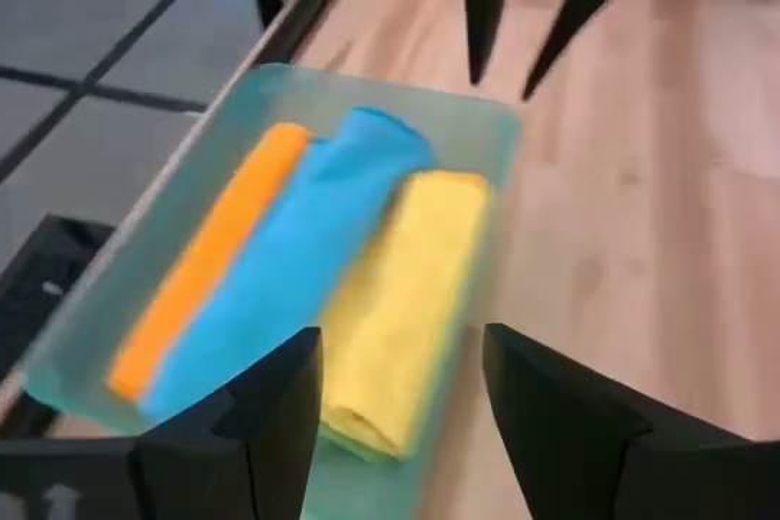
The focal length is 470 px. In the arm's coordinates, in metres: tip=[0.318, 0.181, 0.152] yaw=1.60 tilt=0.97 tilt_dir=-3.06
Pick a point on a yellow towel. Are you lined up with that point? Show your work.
Yellow towel: pixel (403, 291)
Where the gripper would land if lowered vertically: (403, 452)
Offset right in the image ~ 0.005 m
Offset up in the image ~ 0.065 m
Image right, in the arm's axes = (cos(yaw), sin(yaw)) = (cos(1.60), sin(1.60)) = (-0.029, 1.000)
Image up, in the arm's axes = (-sin(yaw), cos(yaw)) = (-1.000, -0.029)
Move = offset right * image right + offset up * image up = 0.005 * (-0.029, 1.000) + 0.065 * (-1.000, -0.029) = (-0.065, 0.003) m
Target = tip + move = (0.318, 0.181) + (-0.065, 0.003) = (0.253, 0.184) m
Distance to move = sqrt((-0.065)**2 + 0.003**2) = 0.065 m
Lined up (within 0.02 m)? 0.065 >= 0.02, so no
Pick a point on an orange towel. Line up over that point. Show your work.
Orange towel: pixel (210, 260)
Where the gripper would land if lowered vertically: (403, 452)
Offset right in the image ~ -0.106 m
Offset up in the image ~ 0.113 m
Image right, in the arm's axes = (cos(yaw), sin(yaw)) = (cos(1.60), sin(1.60)) = (-0.029, 1.000)
Image up, in the arm's axes = (-sin(yaw), cos(yaw)) = (-1.000, -0.029)
Move = offset right * image right + offset up * image up = -0.106 * (-0.029, 1.000) + 0.113 * (-1.000, -0.029) = (-0.110, -0.109) m
Target = tip + move = (0.318, 0.181) + (-0.110, -0.109) = (0.208, 0.072) m
Distance to move = sqrt((-0.110)**2 + (-0.109)**2) = 0.155 m
Already lined up (within 0.02 m)? 0.155 >= 0.02, so no
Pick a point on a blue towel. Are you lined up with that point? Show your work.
Blue towel: pixel (302, 239)
Where the gripper would land if lowered vertically: (403, 452)
Offset right in the image ~ -0.043 m
Offset up in the image ~ 0.095 m
Image right, in the arm's axes = (cos(yaw), sin(yaw)) = (cos(1.60), sin(1.60)) = (-0.029, 1.000)
Image up, in the arm's axes = (-sin(yaw), cos(yaw)) = (-1.000, -0.029)
Move = offset right * image right + offset up * image up = -0.043 * (-0.029, 1.000) + 0.095 * (-1.000, -0.029) = (-0.094, -0.046) m
Target = tip + move = (0.318, 0.181) + (-0.094, -0.046) = (0.224, 0.135) m
Distance to move = sqrt((-0.094)**2 + (-0.046)**2) = 0.105 m
Lined up (within 0.02 m)? 0.105 >= 0.02, so no
